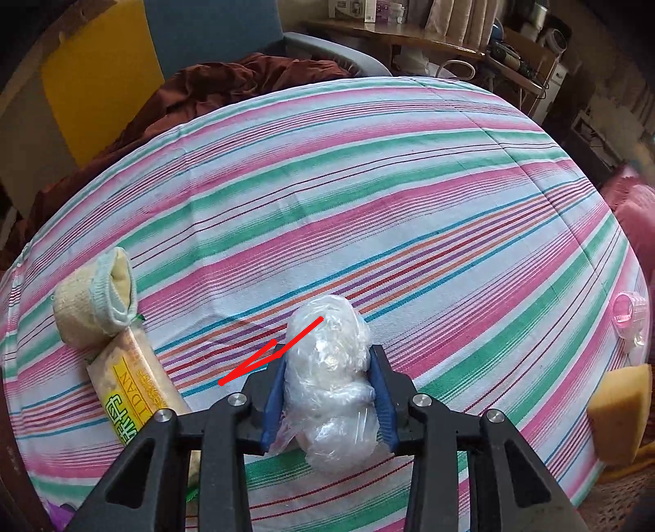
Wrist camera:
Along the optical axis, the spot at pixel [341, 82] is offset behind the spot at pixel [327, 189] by 83 mm.
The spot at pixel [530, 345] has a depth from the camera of 121 mm.
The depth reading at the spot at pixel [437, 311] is 134 mm.
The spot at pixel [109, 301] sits 103 mm from the camera.
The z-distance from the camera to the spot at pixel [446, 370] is 120 mm.
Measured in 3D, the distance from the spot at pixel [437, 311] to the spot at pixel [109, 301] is 189 mm.
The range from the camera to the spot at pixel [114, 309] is 107 mm.
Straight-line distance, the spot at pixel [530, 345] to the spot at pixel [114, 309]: 258 mm.
